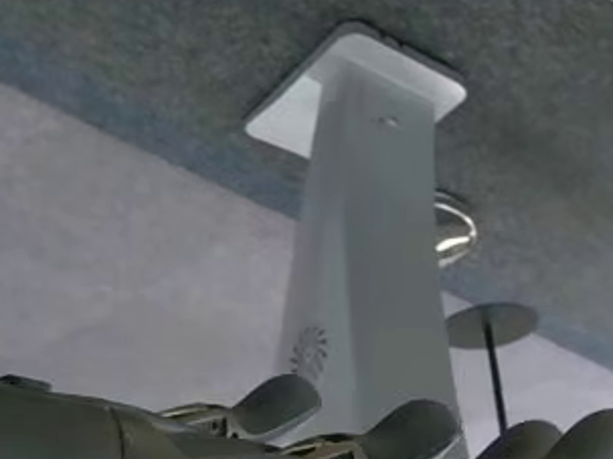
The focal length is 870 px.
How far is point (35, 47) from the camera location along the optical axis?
1.506 metres

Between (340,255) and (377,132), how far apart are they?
0.277 metres

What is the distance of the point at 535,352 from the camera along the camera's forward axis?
106.03 inches

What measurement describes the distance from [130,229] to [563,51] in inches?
39.97

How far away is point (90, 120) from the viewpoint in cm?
167.2

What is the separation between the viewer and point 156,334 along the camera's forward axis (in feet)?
8.035

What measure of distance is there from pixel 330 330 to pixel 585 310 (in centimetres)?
139.1

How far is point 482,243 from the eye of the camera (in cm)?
211.9

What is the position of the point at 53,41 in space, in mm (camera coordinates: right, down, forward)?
(-418, -314, 1495)

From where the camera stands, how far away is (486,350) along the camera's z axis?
8.555 ft

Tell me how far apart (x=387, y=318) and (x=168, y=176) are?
2.283 ft

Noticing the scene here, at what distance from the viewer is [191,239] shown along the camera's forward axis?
203.6cm

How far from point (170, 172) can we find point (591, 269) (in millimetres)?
1139

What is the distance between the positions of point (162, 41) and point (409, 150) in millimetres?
461

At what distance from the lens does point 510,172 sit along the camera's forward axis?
6.133 feet

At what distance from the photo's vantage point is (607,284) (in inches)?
91.70

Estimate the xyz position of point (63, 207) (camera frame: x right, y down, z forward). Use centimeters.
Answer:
(-51.3, -4.7, 190.9)

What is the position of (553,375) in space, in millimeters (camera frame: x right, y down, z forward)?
(828, 487, 2850)
